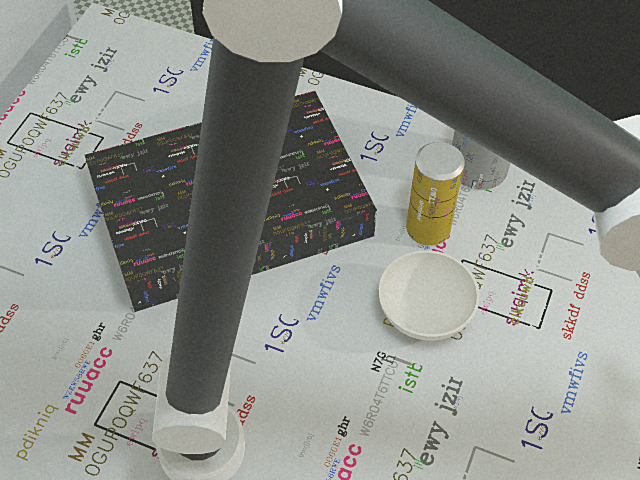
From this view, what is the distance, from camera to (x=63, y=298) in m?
1.12

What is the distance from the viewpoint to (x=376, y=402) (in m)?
1.05

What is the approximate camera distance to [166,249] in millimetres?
1096

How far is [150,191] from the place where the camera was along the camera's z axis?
114.1 cm

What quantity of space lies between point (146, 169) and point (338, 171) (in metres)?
0.22

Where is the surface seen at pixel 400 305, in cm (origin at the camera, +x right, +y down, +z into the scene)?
(9.1, 7.4, 111.8)

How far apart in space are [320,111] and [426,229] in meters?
0.20

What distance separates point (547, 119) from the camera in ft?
1.81

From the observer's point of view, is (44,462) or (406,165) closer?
(44,462)

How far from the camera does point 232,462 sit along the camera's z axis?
3.221 feet

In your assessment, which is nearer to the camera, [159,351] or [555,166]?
[555,166]

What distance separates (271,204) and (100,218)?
8.45 inches

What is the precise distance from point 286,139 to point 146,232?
20.6cm

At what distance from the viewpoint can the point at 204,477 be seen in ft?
3.19

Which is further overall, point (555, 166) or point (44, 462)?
point (44, 462)

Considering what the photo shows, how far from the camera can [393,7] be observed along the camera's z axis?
50.5 cm

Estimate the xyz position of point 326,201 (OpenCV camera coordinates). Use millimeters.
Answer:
(7, -44, 1136)
